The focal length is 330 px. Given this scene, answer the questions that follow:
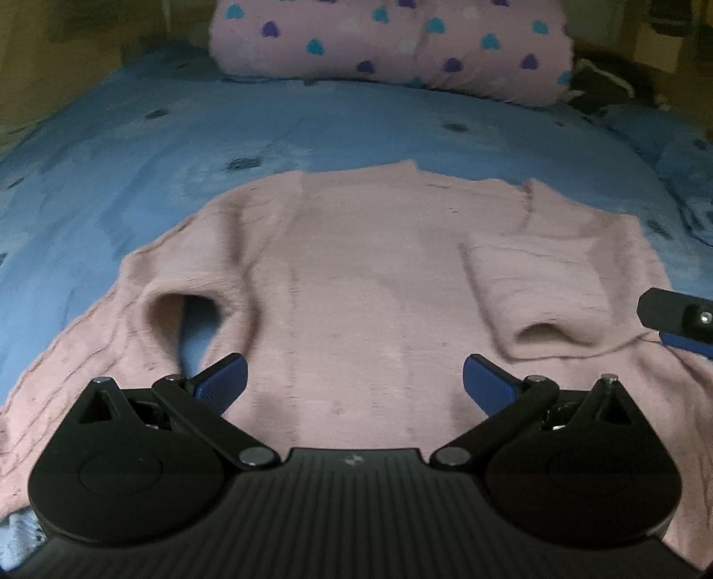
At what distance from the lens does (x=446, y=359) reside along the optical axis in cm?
19.8

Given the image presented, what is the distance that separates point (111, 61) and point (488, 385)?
137.5cm

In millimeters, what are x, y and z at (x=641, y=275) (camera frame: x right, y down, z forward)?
(266, -6, 226)

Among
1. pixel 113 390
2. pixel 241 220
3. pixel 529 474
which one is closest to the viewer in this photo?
pixel 529 474

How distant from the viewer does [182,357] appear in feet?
0.633

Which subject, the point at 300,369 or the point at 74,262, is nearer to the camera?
the point at 300,369

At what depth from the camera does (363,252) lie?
0.259 m

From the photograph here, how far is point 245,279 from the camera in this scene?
0.224 m

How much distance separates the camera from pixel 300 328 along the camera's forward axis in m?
0.210

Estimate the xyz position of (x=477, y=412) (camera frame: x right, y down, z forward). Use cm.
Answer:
(7.0, 7.6, 17.3)

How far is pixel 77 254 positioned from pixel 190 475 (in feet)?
1.102

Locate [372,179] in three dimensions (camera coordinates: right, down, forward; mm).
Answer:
(16, -104, 330)

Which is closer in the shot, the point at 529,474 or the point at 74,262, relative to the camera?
the point at 529,474

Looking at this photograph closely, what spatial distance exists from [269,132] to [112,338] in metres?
0.368

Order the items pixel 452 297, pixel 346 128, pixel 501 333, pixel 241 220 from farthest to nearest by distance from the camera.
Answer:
pixel 346 128
pixel 241 220
pixel 452 297
pixel 501 333

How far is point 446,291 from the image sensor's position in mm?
235

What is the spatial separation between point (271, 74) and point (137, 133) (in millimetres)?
344

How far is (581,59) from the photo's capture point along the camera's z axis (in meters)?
0.759

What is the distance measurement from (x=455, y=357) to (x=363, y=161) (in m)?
0.274

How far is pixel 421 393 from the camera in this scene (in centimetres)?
18.3

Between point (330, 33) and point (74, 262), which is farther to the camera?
point (330, 33)

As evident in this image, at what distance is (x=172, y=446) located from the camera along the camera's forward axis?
0.186 feet

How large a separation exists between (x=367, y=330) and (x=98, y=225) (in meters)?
0.319
